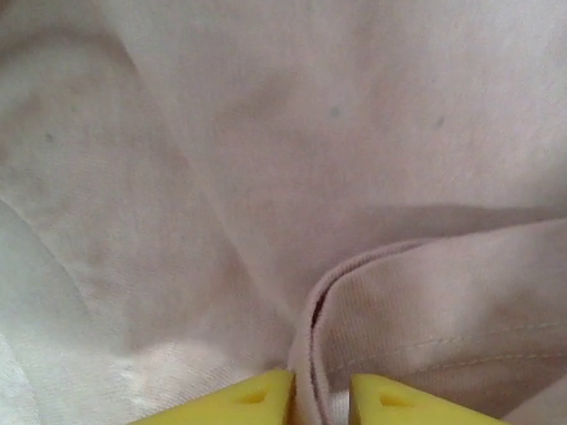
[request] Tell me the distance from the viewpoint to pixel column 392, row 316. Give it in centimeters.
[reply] 9.6
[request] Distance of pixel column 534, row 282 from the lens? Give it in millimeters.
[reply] 91
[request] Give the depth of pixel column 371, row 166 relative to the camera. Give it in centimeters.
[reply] 9.6
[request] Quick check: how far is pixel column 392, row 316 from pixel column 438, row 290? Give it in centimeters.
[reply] 1.0
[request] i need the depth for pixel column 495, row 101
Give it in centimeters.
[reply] 9.1
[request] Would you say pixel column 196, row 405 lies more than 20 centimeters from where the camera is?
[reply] no
